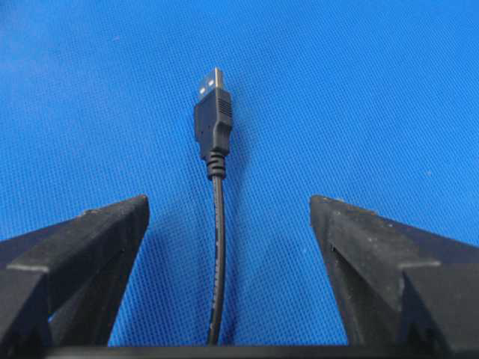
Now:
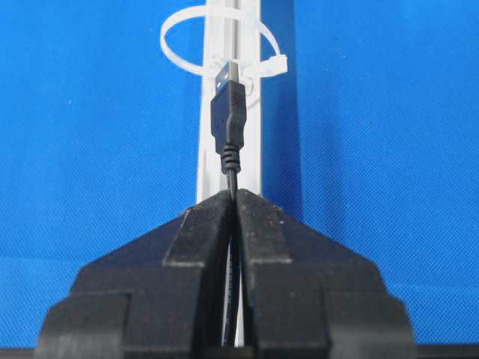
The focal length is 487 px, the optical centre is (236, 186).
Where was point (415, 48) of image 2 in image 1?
out of view
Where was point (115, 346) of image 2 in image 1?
on the gripper
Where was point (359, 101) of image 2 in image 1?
out of view
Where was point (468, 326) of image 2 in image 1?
out of view
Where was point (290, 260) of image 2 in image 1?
on the gripper
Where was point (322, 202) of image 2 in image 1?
out of view
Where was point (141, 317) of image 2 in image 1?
on the gripper
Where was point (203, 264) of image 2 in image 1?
on the gripper
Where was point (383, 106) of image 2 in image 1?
out of view
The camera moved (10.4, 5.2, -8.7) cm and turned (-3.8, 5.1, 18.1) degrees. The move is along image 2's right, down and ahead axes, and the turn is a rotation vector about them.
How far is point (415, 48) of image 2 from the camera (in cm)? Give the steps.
Same point in image 1: out of view, so can't triangulate
Depth by eye ≈ 28.8 cm
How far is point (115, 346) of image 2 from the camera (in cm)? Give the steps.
Same point in image 1: it moves with the camera, so can't triangulate
Depth by eye ≈ 7.8 cm
